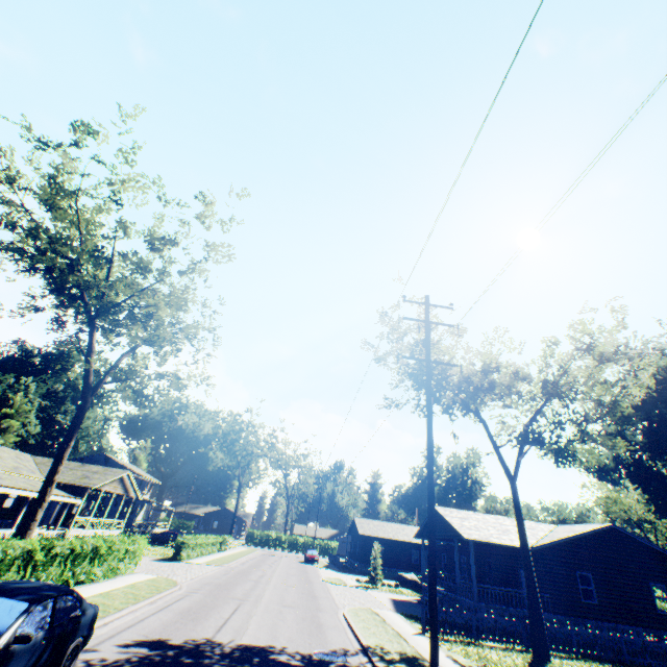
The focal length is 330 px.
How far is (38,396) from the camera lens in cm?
5538

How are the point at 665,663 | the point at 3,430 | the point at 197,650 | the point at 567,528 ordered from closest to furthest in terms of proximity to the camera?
the point at 197,650
the point at 665,663
the point at 567,528
the point at 3,430

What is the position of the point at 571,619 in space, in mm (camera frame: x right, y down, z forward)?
(14861, 17853, 20812)

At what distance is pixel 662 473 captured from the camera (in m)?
30.9

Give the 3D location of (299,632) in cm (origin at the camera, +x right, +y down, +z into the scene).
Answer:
(-134, 1178, 1316)

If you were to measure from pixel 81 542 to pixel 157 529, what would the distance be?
1866 inches

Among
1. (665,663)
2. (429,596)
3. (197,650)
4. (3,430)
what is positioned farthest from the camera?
(3,430)

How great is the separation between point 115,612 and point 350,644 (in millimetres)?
8600

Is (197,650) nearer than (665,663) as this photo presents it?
Yes

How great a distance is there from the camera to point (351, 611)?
18109 mm

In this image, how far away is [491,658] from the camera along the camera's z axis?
1347cm

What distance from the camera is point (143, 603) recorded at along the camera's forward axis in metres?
13.5

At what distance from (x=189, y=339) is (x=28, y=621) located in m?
24.9

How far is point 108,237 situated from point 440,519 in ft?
105

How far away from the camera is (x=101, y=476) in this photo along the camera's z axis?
1288 inches

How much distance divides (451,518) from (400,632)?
38.9 ft

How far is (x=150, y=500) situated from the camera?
52531mm

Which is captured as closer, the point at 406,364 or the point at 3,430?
the point at 406,364

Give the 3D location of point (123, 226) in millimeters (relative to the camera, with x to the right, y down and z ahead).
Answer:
(-12377, -6296, 19656)

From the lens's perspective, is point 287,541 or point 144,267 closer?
point 144,267

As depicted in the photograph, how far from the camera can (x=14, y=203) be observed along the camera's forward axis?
19656 millimetres

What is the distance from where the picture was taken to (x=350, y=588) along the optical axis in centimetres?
2748

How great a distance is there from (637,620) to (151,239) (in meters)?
37.6
